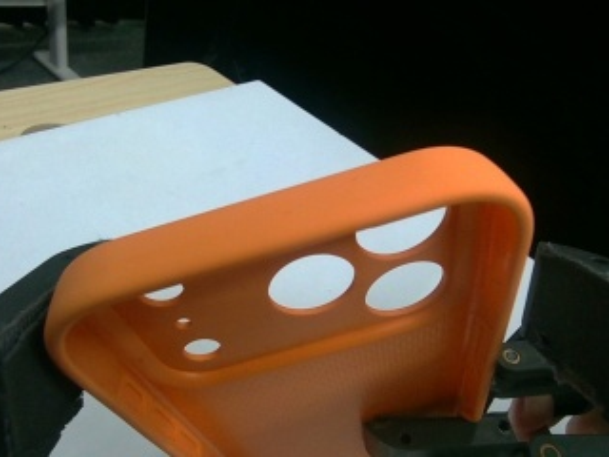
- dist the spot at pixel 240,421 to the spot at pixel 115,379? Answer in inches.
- 1.9 inches
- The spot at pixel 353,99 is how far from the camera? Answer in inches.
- 40.2 inches
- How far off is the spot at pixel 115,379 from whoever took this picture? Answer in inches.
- 2.7 inches
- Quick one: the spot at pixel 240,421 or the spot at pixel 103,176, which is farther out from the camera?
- The spot at pixel 103,176
